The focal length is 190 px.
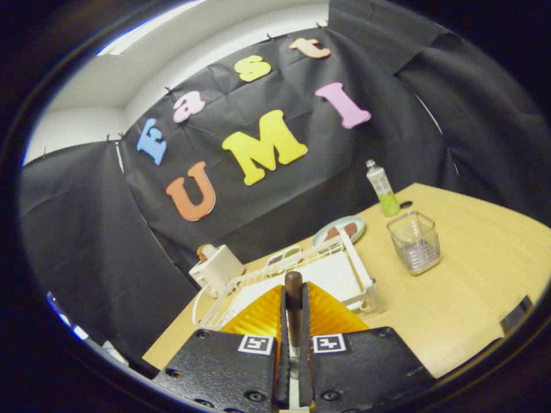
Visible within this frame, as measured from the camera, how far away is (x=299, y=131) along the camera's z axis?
832 mm

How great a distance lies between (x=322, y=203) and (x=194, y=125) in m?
0.866

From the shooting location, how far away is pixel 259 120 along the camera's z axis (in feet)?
2.793

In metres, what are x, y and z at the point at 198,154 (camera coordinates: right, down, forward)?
(-0.433, -0.332, 0.925)

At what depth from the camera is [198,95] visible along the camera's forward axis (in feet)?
2.781

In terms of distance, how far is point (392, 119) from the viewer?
2.247 feet

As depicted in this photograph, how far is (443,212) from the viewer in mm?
354

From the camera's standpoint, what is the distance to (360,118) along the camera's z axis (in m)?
0.736

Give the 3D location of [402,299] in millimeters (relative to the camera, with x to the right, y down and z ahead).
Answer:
(209, 182, 216)

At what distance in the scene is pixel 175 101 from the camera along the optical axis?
0.870 m

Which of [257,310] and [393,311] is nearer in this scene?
[257,310]

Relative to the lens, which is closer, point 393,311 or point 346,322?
point 346,322

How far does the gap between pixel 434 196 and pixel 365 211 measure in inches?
12.36

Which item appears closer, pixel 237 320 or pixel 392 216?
pixel 237 320

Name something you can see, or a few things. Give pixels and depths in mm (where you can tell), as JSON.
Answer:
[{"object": "mesh basket", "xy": [414, 242]}, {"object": "plate", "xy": [340, 228]}, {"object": "white dish rack", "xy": [324, 269], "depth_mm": 452}, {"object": "spoon", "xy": [294, 285], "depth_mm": 123}]

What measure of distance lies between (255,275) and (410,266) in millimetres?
442

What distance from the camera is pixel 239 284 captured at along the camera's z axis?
619 mm

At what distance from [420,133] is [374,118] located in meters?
0.267
